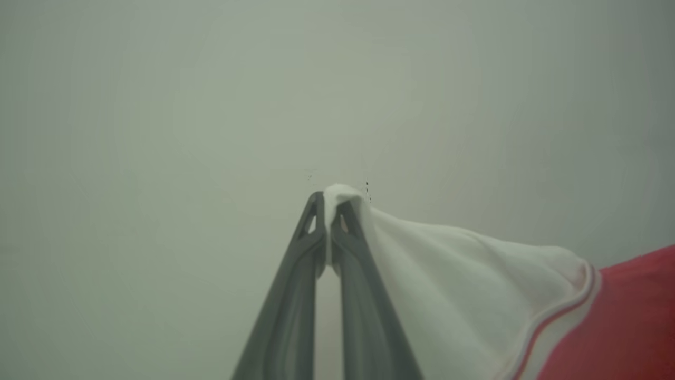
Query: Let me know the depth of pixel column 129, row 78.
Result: 38.3 centimeters
